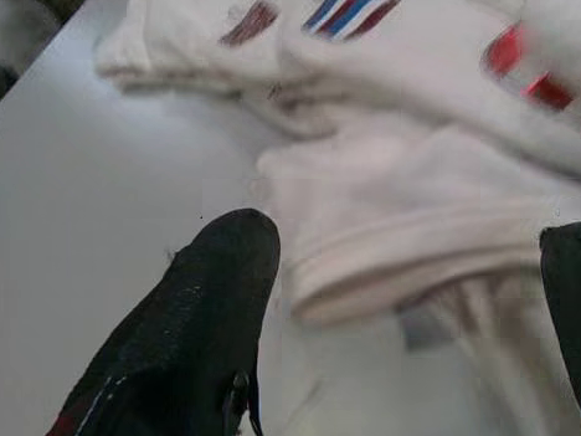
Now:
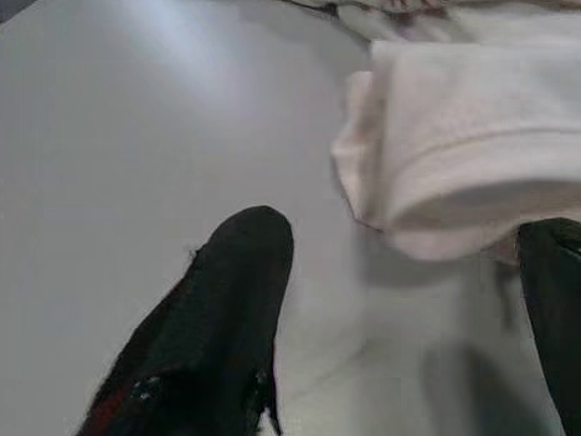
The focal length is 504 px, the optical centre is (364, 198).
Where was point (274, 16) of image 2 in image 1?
[190, 109]
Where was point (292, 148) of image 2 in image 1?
hidden
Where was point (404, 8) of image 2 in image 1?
[283, 97]
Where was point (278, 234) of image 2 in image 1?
on the gripper
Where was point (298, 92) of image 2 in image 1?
[222, 182]
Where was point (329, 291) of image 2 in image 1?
[273, 351]
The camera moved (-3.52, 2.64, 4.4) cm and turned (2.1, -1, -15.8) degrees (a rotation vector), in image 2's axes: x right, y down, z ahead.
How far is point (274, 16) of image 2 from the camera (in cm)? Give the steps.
In image 1: (190, 109)
Lens distortion: small
Without the rotation = (190, 109) rotated by (-2.1, 1, 15.8) degrees = (229, 86)
Shift in y = 86 - 16 = 70 px
Pixels from centre = 86 - 198 = -112 px
Depth = (focal length * move down - pixels from centre * move ahead) / shift = (504 * 2.64 - (-112) * 4.4) / 70 = (1330.56 - (-492.8)) / 70 = 1823.36 / 70 = 26.0 cm
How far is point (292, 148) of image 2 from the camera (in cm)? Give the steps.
In image 1: hidden, so can't triangulate
Depth by eye: about 18.4 cm
